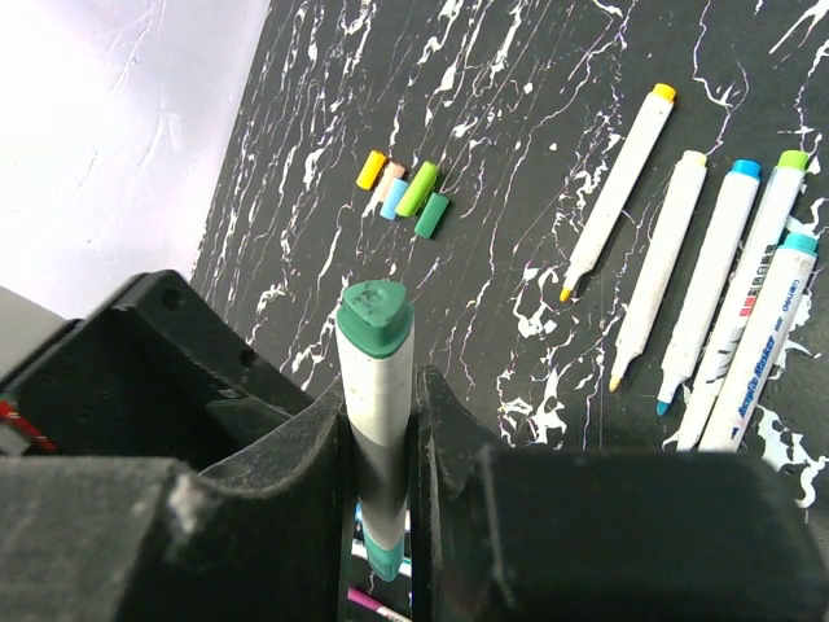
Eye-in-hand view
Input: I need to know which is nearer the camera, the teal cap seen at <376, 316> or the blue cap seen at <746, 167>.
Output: the teal cap
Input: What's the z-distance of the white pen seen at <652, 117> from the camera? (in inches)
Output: 9.4 in
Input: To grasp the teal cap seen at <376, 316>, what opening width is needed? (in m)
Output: 0.014 m
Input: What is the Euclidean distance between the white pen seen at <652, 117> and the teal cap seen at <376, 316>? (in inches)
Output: 8.3 in
